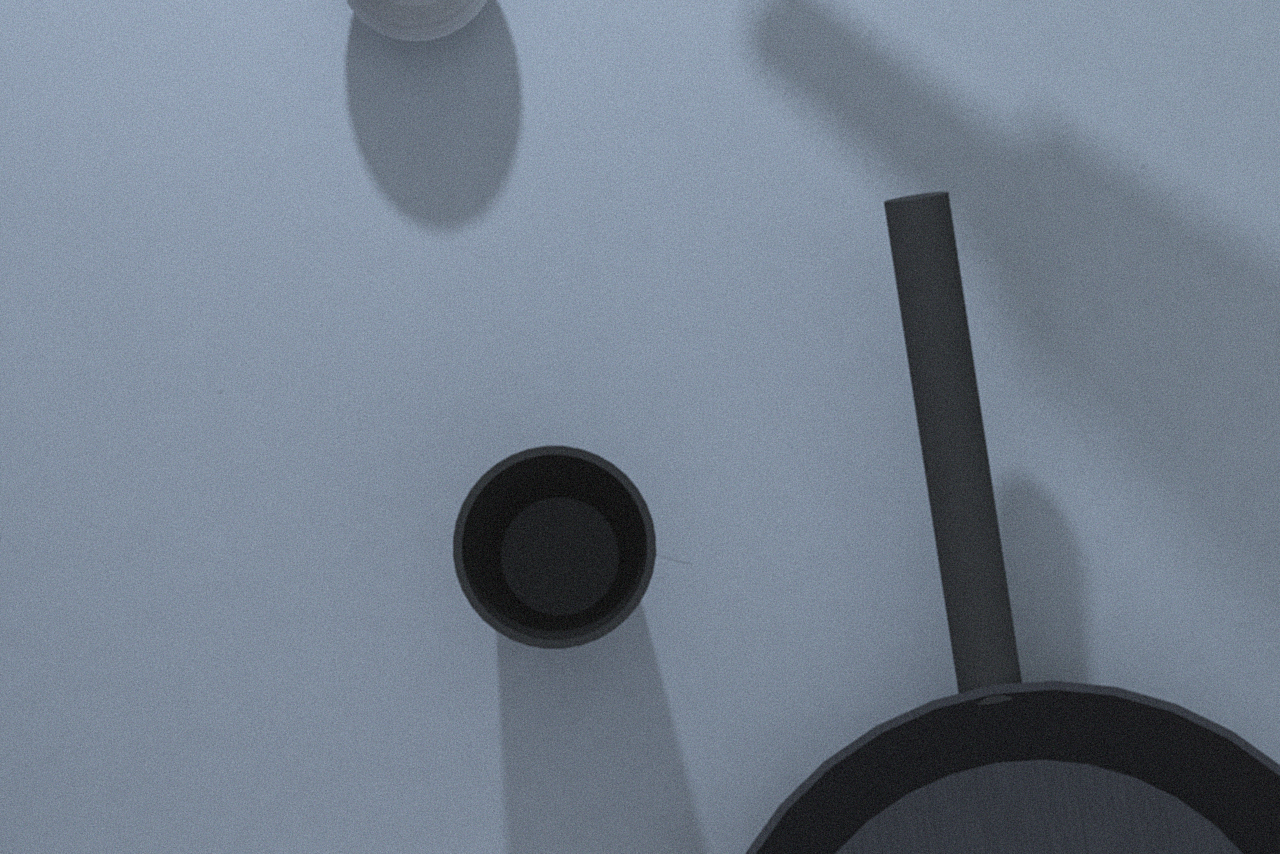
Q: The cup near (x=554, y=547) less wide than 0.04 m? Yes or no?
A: no
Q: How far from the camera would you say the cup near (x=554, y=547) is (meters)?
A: ~1.43 m
